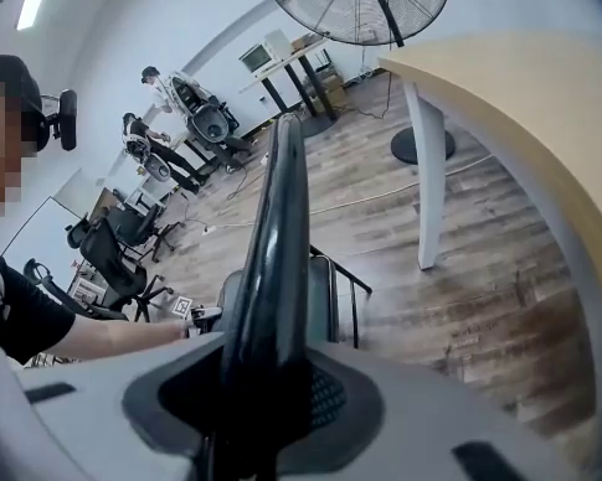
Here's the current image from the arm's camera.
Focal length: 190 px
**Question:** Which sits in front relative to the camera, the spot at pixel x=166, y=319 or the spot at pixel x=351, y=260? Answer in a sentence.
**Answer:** Measured from the camera, the closer of the spot at pixel x=166, y=319 and the spot at pixel x=351, y=260 is the spot at pixel x=351, y=260.

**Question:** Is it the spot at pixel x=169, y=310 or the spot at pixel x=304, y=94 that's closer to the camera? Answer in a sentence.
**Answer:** Of the spot at pixel x=169, y=310 and the spot at pixel x=304, y=94, the one in front from the camera's view is the spot at pixel x=169, y=310.

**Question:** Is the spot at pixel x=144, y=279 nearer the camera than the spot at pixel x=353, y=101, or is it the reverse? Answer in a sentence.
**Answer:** Weighing the spot at pixel x=144, y=279 against the spot at pixel x=353, y=101 for camera distance, the nearer is the spot at pixel x=144, y=279.

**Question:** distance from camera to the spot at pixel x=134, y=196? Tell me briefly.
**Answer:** The depth of the spot at pixel x=134, y=196 is 3.12 m.

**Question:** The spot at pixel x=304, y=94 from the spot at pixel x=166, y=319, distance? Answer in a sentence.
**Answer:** The Euclidean distance from the spot at pixel x=304, y=94 to the spot at pixel x=166, y=319 measures 2.82 m.

